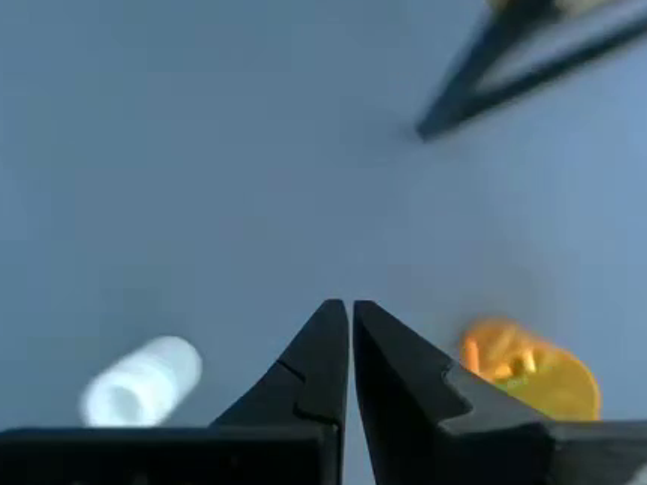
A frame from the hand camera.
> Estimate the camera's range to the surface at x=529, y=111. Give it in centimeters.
23.7 cm
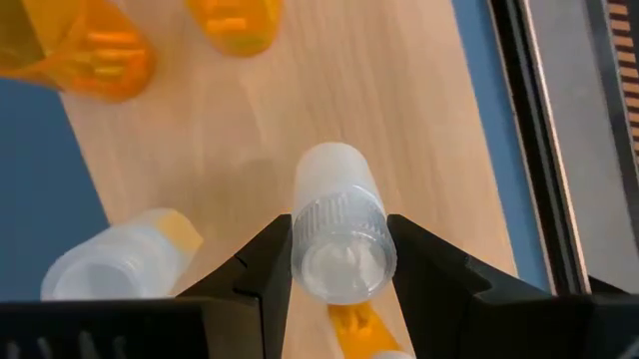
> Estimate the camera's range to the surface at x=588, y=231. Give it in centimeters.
133.4 cm
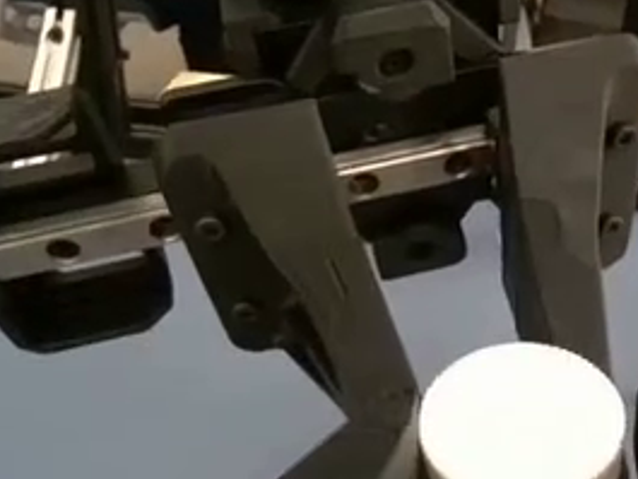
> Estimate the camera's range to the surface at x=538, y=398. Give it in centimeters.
9.9 cm
